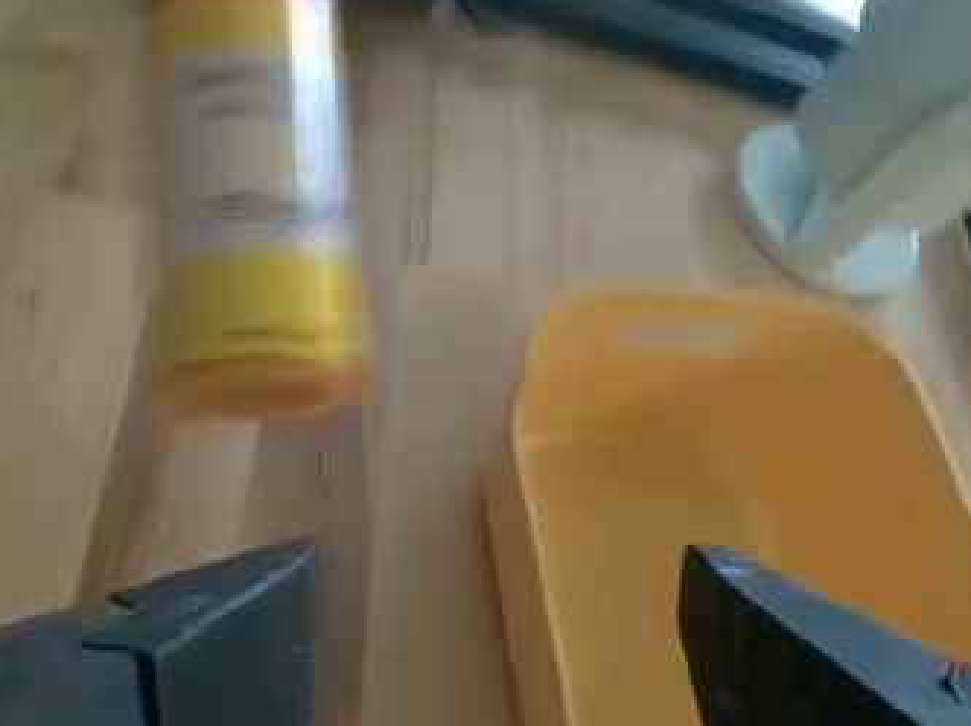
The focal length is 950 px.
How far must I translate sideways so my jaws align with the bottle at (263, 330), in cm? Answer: From here, 3.6 centimeters to the left.
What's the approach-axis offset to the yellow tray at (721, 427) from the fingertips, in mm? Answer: Something like 242 millimeters.
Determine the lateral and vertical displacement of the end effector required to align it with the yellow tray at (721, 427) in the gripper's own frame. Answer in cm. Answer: Go 10.3 centimeters to the right and 7.5 centimeters down.
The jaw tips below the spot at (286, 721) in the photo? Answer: No.
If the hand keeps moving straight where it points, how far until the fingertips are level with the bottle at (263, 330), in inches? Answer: Roughly 1.9 inches.
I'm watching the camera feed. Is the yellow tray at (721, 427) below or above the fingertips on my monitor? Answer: In the photo, the yellow tray at (721, 427) is above the fingertips.
